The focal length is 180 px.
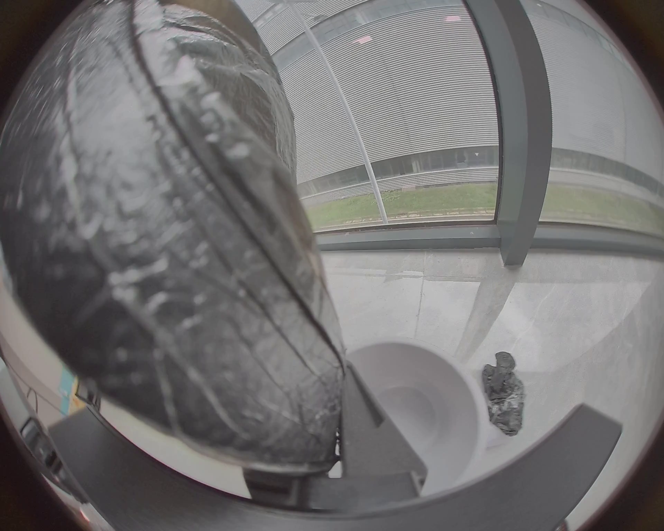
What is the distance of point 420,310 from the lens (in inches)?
18.24

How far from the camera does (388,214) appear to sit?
0.667 meters

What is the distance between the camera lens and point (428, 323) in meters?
0.430

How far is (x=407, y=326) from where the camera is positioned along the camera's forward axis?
449mm

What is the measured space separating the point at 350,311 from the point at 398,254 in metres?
0.276

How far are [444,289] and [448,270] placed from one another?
73 millimetres

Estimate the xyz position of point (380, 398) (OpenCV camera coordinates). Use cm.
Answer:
(11.0, 29.8, 34.0)

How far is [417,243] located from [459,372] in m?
0.513

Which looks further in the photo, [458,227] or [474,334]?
[458,227]

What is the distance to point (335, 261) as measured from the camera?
29.66 inches

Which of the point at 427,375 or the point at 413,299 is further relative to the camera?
the point at 413,299

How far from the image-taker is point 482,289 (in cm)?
41.2

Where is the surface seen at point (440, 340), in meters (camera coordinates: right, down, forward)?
(0.271, 0.186, 0.386)

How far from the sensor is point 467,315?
392 millimetres

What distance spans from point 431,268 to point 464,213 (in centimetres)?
24.3

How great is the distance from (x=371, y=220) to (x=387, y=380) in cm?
57.6

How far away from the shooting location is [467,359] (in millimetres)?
326

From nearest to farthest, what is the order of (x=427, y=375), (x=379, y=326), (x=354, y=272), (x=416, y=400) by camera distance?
(x=427, y=375) < (x=416, y=400) < (x=379, y=326) < (x=354, y=272)

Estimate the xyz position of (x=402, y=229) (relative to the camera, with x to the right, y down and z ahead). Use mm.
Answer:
(272, -143, 659)

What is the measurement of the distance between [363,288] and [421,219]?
339 mm

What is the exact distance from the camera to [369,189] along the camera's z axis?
2.231 feet

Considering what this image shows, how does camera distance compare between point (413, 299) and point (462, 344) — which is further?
point (413, 299)

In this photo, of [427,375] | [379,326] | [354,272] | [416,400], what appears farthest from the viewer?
[354,272]
